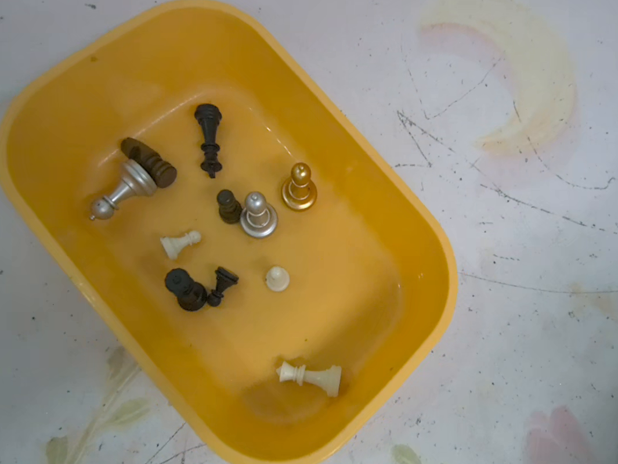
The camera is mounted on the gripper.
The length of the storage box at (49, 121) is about 24 centimetres.
